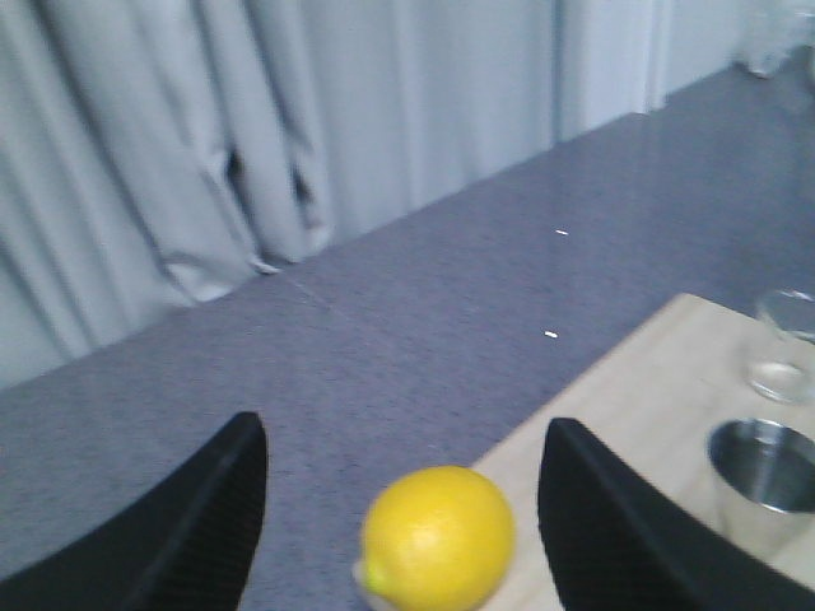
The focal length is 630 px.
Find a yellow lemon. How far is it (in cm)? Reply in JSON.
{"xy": [439, 527], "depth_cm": 29.3}
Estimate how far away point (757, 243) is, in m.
0.646
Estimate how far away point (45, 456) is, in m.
0.449
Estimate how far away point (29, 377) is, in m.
0.523
